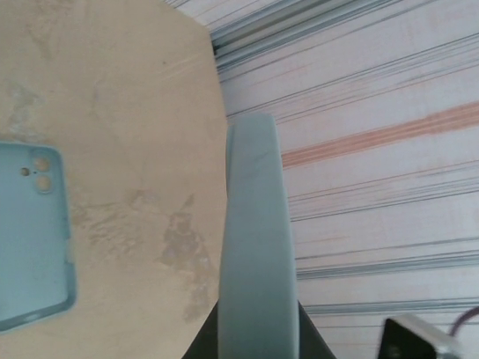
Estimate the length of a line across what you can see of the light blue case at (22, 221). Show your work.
Real size ≈ 15.2 cm
Opposite edges: (18, 143), (28, 324)
Size in pixels = √((28 - 18)² + (324 - 143)²) = 181 px
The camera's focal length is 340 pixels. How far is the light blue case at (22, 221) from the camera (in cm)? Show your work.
Depth = focal length · real size / size in pixels = 340 · 15.2 / 181 = 28.6 cm
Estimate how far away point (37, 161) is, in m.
0.31
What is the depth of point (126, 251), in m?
0.38
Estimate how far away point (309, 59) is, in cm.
63.7
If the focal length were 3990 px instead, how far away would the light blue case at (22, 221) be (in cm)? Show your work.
Depth = focal length · real size / size in pixels = 3990 · 15.2 / 181 = 335.1 cm
